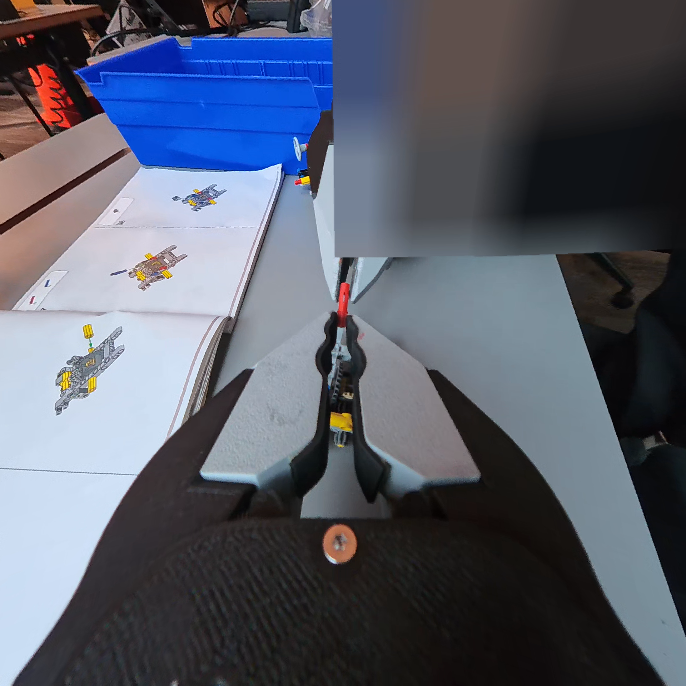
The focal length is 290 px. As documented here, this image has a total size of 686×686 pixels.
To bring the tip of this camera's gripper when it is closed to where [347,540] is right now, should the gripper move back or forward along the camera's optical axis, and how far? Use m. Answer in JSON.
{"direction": "back", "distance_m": 0.101}

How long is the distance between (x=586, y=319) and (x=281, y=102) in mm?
1286

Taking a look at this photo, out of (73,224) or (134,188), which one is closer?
(73,224)

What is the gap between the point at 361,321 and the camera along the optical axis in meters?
0.12

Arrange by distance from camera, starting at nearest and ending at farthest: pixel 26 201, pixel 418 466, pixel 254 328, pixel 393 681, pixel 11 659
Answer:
pixel 393 681 < pixel 418 466 < pixel 11 659 < pixel 254 328 < pixel 26 201

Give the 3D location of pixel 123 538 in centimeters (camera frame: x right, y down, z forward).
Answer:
(-4.1, 3.7, 5.4)

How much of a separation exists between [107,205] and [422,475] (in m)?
0.46

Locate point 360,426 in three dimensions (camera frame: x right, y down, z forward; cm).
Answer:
(0.5, 2.2, 7.6)

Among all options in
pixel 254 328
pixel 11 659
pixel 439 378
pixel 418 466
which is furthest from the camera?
pixel 254 328

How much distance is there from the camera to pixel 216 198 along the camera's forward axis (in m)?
0.35

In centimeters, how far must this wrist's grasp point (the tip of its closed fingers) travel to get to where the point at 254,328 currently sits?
10.6

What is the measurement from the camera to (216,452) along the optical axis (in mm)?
69

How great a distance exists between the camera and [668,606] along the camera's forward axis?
130 millimetres

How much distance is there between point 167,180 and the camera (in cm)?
37.3

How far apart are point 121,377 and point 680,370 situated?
0.37 m

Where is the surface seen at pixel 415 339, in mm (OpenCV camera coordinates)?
(56, -3, 222)

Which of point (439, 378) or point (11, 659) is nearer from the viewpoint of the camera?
point (439, 378)

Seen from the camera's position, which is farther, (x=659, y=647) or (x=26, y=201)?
(x=26, y=201)

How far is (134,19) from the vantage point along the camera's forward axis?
4.728 feet

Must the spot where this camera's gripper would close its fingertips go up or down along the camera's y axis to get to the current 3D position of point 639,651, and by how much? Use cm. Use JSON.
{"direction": "down", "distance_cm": 6.0}

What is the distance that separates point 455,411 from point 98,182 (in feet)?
1.73

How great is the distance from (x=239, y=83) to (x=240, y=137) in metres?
0.06

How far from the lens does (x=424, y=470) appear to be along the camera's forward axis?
2.57 inches

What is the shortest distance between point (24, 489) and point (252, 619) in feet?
0.67

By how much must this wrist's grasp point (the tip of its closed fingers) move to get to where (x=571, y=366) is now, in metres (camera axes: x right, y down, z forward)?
(0.163, 0.032, 0.052)

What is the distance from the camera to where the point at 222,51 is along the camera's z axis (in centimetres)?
44.5

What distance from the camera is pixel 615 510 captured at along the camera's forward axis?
153 millimetres
